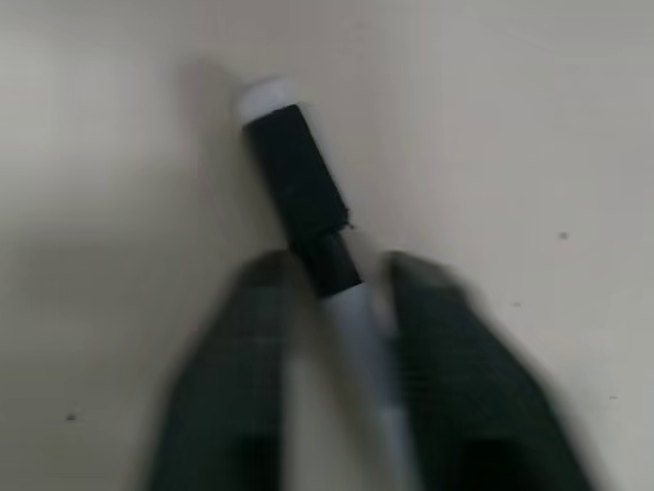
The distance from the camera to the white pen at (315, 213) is nine centimetres.
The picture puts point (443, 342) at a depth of seven centimetres.
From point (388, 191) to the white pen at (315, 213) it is two centimetres.
